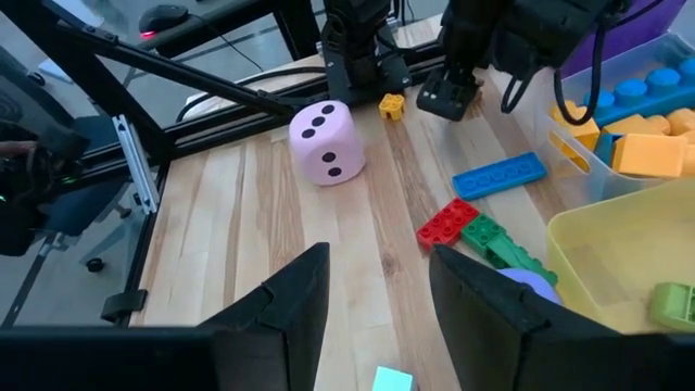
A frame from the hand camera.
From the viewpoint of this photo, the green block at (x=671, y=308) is 27.3 centimetres away.
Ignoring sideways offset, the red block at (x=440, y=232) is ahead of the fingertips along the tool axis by 23.7 centimetres.
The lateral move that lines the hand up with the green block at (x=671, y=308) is 24.1 centimetres right.
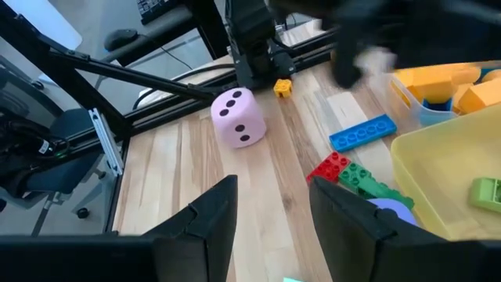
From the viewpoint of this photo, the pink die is 42.4 centimetres away.
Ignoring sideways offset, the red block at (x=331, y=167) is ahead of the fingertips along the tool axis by 24.2 centimetres.
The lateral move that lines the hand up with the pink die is 3.7 centimetres left.
